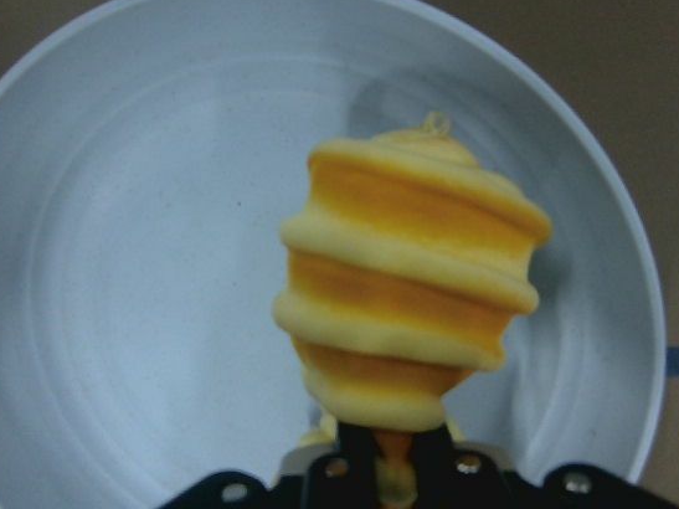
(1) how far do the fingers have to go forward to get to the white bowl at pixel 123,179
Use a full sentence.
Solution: The forward distance from the fingertips along the approach axis to the white bowl at pixel 123,179 is 1.8 cm.
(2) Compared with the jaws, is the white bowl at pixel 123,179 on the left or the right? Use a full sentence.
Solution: For alignment with the white bowl at pixel 123,179, the direction of travel is left.
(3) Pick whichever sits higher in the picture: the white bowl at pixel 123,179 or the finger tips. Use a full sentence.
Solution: In the picture, the white bowl at pixel 123,179 appears higher than the finger tips.
